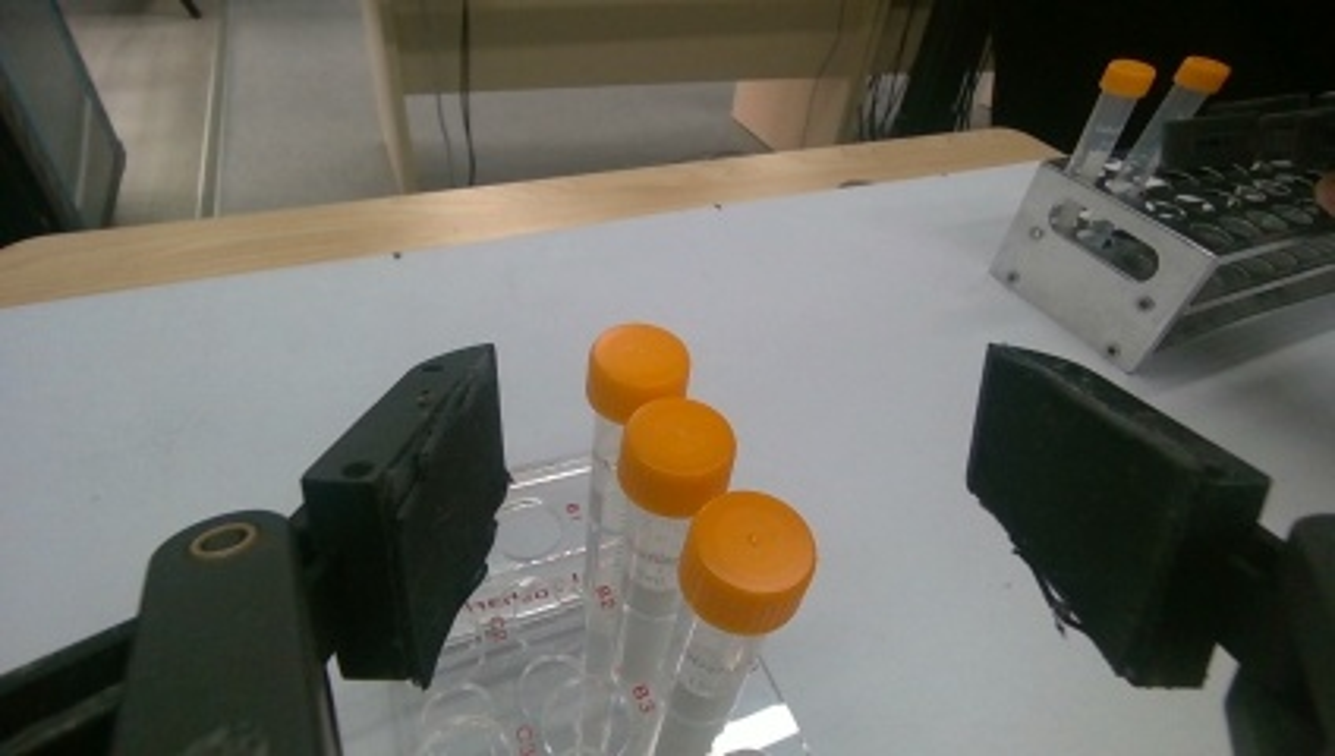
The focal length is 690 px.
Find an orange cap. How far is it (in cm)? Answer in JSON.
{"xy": [747, 552], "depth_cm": 10.6}
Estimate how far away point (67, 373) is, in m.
0.279
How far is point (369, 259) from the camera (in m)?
0.361
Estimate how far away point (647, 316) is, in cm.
34.9
